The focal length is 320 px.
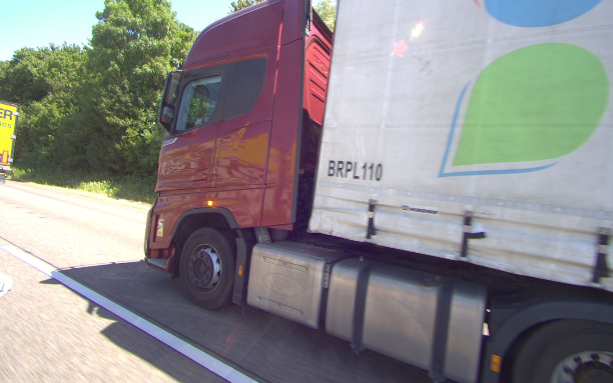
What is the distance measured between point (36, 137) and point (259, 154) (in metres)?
42.8

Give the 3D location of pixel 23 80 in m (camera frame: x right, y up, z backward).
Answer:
(-36.60, 14.84, -40.57)

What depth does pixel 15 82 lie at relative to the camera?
39.9m

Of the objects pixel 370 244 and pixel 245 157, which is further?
pixel 245 157

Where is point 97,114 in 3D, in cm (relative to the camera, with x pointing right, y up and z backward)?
(-1685, 659, -2524)

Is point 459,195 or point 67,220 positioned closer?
point 459,195

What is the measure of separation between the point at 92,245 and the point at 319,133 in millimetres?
5912

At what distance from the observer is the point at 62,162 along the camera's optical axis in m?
30.5

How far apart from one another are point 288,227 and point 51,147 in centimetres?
3729

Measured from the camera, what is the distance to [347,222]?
112 inches

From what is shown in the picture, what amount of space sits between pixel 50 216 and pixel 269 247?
31.2ft

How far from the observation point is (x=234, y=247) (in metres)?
3.77

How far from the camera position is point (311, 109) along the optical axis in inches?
123

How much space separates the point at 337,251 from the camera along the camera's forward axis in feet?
11.4

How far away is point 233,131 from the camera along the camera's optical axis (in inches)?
149

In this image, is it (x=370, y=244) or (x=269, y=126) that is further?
(x=269, y=126)

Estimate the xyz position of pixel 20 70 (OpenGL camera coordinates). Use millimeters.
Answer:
(-35889, 15568, -39397)

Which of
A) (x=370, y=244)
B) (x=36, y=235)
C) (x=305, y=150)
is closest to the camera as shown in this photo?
(x=370, y=244)

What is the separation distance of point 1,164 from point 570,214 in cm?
1876

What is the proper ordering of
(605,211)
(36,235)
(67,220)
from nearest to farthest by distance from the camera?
1. (605,211)
2. (36,235)
3. (67,220)

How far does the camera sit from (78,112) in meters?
30.9

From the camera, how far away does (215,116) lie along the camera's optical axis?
3527 mm

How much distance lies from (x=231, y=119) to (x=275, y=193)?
4.00 ft
